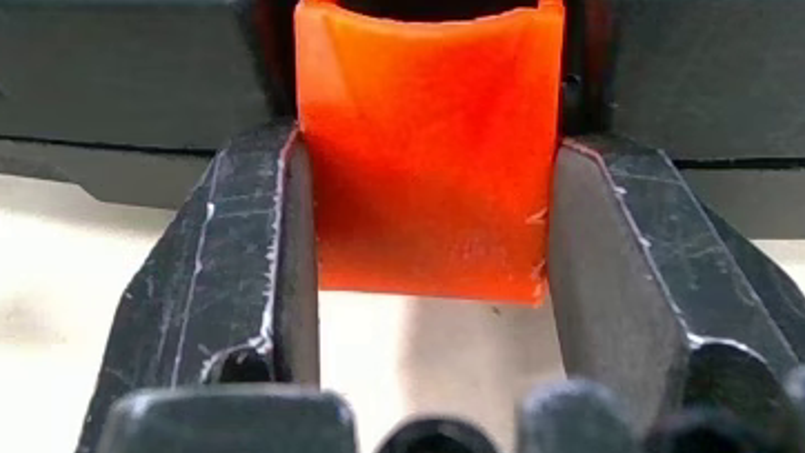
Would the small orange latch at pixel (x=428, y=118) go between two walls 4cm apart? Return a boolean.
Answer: True
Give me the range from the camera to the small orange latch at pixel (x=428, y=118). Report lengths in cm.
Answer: 9.6
